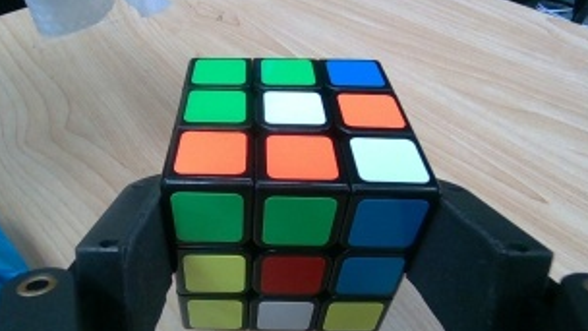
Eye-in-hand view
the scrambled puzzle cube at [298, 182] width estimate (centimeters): 4.9
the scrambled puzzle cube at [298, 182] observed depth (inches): 2.9
